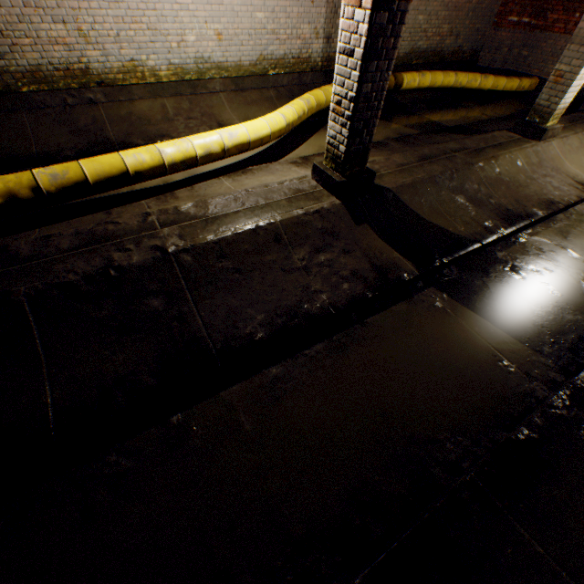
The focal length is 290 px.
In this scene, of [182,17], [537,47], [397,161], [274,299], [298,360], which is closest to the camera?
[298,360]

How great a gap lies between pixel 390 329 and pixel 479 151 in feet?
14.4

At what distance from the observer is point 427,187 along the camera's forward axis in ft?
14.5

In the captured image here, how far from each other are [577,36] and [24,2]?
29.8ft

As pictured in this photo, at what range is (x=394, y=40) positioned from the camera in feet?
9.60

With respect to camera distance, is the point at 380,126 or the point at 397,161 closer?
the point at 397,161

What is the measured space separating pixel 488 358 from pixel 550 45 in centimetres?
1198

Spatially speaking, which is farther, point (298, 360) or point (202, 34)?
point (202, 34)

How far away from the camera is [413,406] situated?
2551 mm

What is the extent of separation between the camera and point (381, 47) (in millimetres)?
2908

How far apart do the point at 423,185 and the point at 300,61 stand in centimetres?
543

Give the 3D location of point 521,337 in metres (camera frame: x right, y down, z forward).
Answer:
(2.46, 0.48, 3.13)

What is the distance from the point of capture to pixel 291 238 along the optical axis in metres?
3.47

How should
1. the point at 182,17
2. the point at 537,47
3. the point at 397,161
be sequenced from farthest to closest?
the point at 537,47 > the point at 182,17 > the point at 397,161

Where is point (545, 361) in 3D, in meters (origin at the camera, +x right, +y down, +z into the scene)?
(2.55, 0.70, 2.94)

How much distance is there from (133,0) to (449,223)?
6694mm

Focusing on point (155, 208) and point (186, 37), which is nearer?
point (155, 208)

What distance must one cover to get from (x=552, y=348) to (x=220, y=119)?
6.99m

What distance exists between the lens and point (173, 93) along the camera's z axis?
6352mm

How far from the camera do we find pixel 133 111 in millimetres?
5949

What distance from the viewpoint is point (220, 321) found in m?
2.84

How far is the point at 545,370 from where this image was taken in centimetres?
288

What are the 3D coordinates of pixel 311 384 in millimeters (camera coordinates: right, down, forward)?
(177, 834, 2631)
